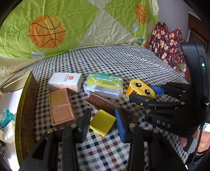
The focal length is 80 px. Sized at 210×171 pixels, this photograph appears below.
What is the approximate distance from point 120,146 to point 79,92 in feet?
0.427

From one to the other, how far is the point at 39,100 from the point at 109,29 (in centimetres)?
41.4

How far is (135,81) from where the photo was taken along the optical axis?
160mm

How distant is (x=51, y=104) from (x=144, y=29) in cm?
64.9

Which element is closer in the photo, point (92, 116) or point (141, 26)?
point (92, 116)

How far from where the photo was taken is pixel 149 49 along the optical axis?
55.7 centimetres

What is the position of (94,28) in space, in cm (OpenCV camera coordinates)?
(-3.7, -27.6, 28.2)

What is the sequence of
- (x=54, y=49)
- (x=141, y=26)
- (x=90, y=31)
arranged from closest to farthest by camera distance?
1. (x=54, y=49)
2. (x=90, y=31)
3. (x=141, y=26)

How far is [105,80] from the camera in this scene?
162mm

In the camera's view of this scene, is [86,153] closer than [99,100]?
Yes

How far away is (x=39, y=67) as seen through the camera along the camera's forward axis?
235 mm

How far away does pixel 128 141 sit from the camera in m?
0.063

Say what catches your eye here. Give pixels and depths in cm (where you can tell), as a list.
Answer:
- white box [65,82]: 15.2 cm
- gold tin [25,105]
- small yellow cube [102,122]: 10.2 cm
- teal brick [5,117]
- basketball-print sheet [65,26]: 21.6 cm
- copper two-part case [61,107]: 12.2 cm

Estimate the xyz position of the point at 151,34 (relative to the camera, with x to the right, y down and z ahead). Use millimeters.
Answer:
(438, -499, 485)

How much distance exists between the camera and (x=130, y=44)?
442 mm

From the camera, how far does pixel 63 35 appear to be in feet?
0.779

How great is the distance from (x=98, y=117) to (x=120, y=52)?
32.3 cm

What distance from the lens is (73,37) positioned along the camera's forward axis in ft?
0.886
